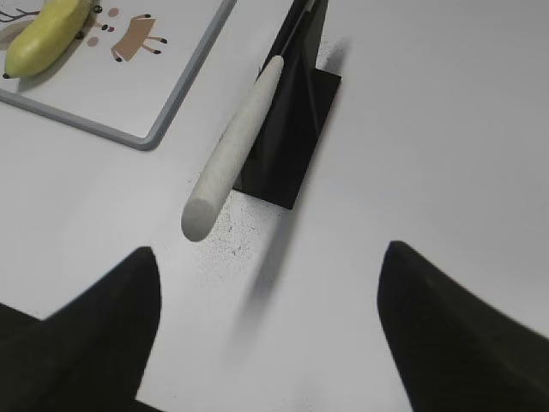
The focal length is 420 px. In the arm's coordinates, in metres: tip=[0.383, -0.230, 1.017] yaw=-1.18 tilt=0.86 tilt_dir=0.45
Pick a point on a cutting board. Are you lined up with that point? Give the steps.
Cutting board: at (118, 85)
Going straight down, the gripper lands at: (289, 346)
Gap right in the picture ≈ -0.161 m
Gap up in the picture ≈ 0.245 m
Picture right, in the arm's axes = (cos(yaw), sin(yaw)) = (cos(-1.18), sin(-1.18)) = (0.381, -0.925)
Picture up, in the arm's axes = (-sin(yaw), cos(yaw)) = (0.925, 0.381)
Move = gap right × picture right + gap up × picture up = -0.161 × (0.381, -0.925) + 0.245 × (0.925, 0.381) = (0.165, 0.242) m
Goal = tip + move = (0.383, -0.230) + (0.165, 0.242) = (0.548, 0.012) m
Length of the move = √(0.165² + 0.242²) = 0.293 m
Lined up (within 0.02 m)? 0.293 ≥ 0.02, so no
